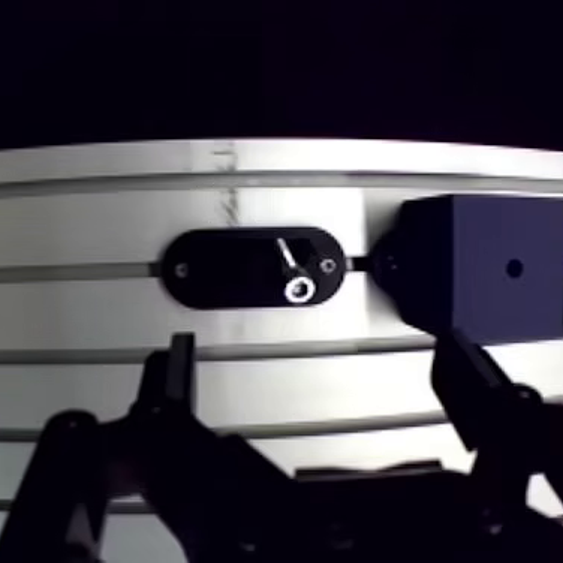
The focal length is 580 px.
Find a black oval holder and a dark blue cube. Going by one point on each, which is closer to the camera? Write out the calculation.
Black oval holder: pixel (252, 267), depth ≈ 31.9 cm
Dark blue cube: pixel (488, 265), depth ≈ 26.6 cm
Compare the depths: 26.6 < 31.9
Closer to the camera: dark blue cube
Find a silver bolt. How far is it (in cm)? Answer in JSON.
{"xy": [300, 280], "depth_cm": 31.9}
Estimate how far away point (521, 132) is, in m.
0.357
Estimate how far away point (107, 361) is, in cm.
33.5
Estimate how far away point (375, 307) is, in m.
0.336
